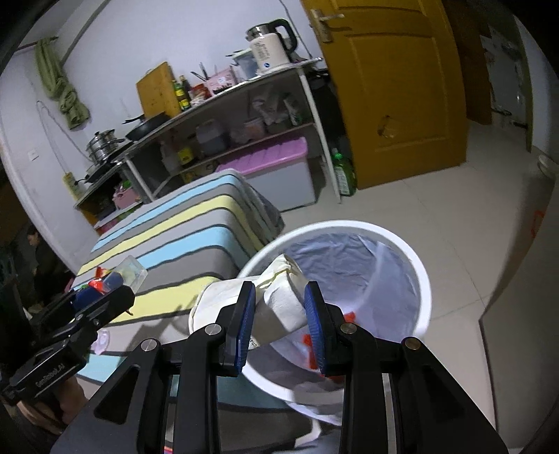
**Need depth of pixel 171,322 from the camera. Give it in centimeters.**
Approximately 21.5 cm.

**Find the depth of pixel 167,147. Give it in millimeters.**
Approximately 1179 mm.

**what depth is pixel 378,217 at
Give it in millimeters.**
Approximately 945 mm.

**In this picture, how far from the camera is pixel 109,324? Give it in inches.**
Approximately 9.7 in.

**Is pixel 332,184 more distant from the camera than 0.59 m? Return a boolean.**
True

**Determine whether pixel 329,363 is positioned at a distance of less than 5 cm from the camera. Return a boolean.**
False

